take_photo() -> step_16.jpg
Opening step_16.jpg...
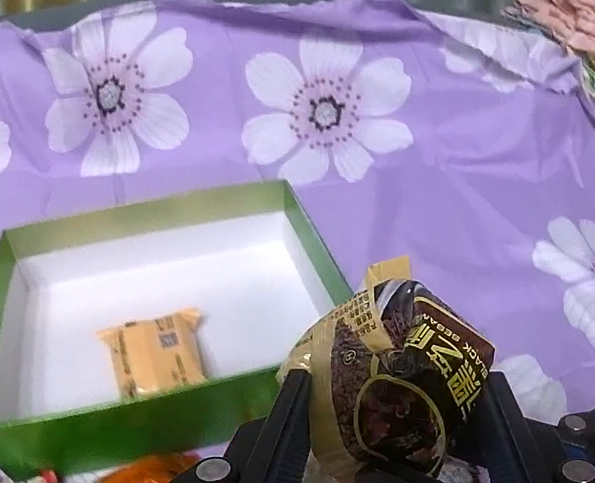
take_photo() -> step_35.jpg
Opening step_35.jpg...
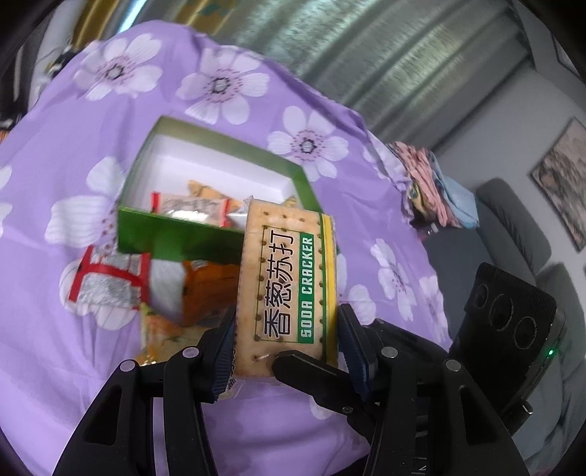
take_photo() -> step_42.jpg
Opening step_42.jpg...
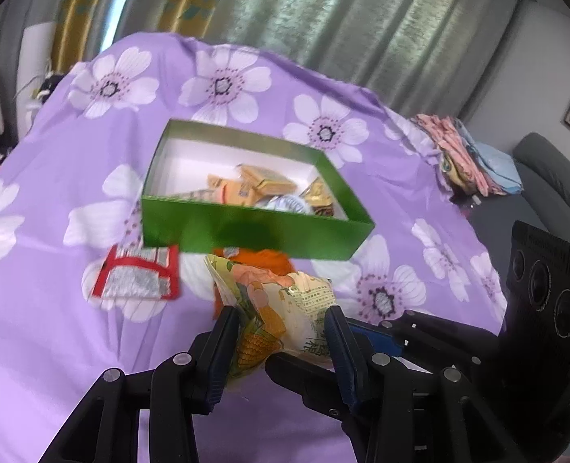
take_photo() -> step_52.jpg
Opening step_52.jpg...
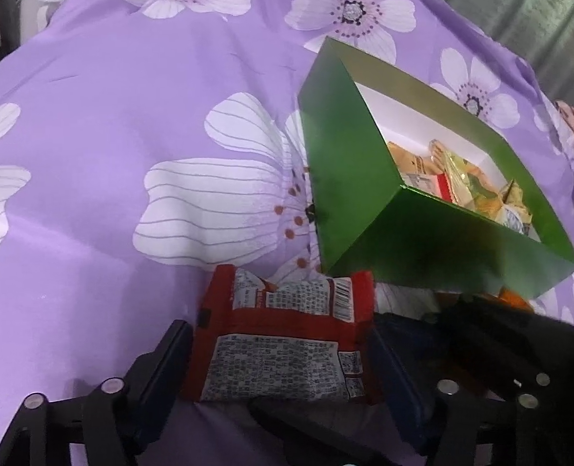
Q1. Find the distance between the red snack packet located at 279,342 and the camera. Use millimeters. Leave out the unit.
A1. 111

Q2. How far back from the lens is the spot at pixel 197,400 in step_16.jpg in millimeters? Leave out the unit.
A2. 247

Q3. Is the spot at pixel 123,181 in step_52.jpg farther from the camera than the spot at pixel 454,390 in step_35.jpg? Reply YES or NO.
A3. YES.

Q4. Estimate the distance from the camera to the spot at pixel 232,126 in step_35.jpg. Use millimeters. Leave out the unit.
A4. 501

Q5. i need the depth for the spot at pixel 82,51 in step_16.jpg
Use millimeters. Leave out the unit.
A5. 524

